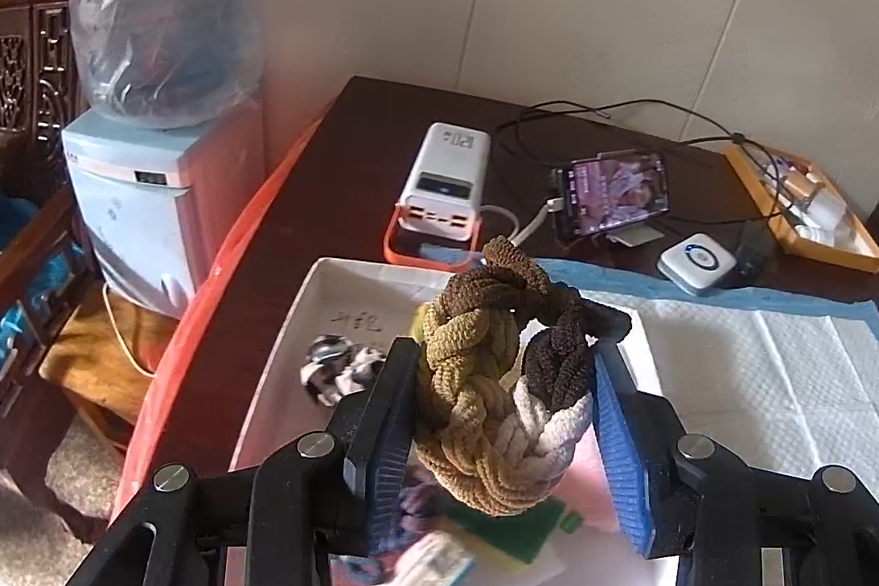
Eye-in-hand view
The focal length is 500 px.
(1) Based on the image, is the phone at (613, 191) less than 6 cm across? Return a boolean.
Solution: false
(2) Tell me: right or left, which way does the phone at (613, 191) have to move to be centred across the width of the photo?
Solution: left
